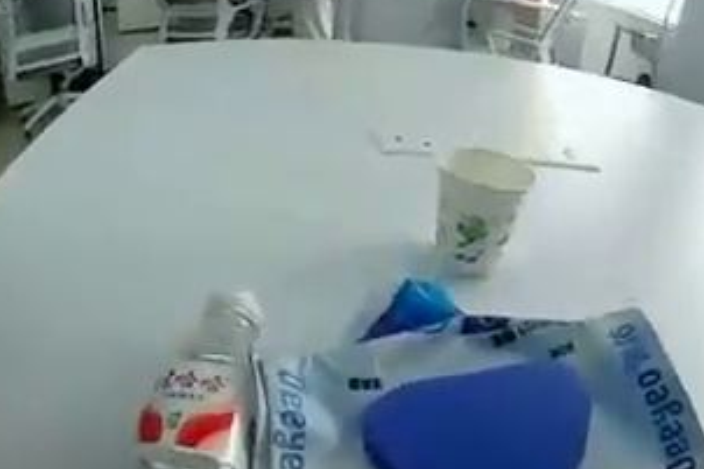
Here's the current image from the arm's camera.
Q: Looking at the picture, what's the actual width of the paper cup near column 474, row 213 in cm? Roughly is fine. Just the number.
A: 6
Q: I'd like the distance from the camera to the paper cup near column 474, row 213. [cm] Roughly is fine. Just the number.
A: 33
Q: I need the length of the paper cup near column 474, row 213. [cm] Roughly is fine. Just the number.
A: 10
